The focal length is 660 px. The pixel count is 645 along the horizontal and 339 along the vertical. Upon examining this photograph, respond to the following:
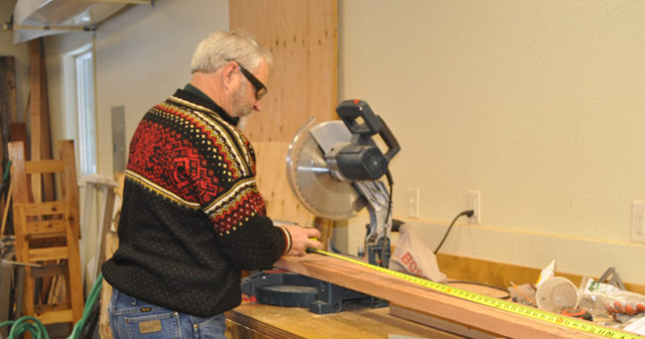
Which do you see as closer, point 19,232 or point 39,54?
point 19,232

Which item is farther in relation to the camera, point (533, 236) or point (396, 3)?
point (396, 3)

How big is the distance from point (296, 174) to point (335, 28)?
1.20 metres

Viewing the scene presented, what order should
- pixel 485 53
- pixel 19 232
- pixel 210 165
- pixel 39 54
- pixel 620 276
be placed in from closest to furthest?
pixel 210 165 < pixel 620 276 < pixel 485 53 < pixel 19 232 < pixel 39 54

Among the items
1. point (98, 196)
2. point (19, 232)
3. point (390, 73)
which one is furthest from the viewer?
point (98, 196)

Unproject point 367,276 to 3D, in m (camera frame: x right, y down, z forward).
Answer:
(0.14, 0.33, 2.01)

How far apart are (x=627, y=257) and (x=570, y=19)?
0.81 metres

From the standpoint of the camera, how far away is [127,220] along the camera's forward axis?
1865mm

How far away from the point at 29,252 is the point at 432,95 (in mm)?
3640

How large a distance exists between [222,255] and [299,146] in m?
0.56

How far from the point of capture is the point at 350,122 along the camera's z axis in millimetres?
2193

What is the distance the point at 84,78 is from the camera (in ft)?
25.4

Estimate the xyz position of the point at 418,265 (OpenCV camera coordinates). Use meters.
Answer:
(0.32, 0.32, 2.23)

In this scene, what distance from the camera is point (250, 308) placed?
2289mm

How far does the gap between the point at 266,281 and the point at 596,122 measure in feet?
4.15

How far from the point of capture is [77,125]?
771cm

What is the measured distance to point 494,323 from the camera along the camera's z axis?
1.50m

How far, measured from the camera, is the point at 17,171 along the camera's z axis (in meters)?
5.06

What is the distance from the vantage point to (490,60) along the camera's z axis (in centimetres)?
250

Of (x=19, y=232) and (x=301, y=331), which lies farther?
(x=19, y=232)

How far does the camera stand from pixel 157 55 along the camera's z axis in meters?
5.33

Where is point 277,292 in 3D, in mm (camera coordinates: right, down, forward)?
(-158, 432, 2303)

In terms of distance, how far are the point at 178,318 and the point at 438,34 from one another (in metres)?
1.59
